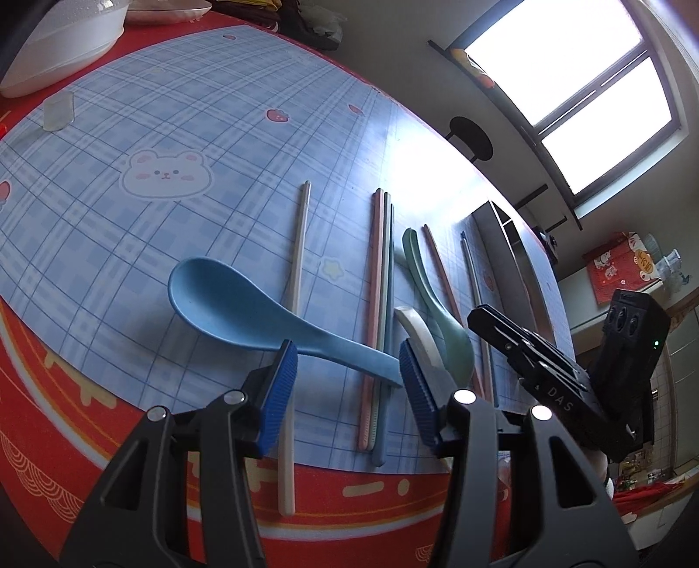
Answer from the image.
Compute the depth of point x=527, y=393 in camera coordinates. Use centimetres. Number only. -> 27.5
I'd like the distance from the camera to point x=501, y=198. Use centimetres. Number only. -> 61.4
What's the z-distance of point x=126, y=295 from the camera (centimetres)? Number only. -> 10.1
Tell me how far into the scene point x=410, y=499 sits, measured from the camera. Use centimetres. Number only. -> 13.3
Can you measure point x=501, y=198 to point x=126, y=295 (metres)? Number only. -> 0.764
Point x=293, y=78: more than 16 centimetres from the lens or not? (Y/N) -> Y
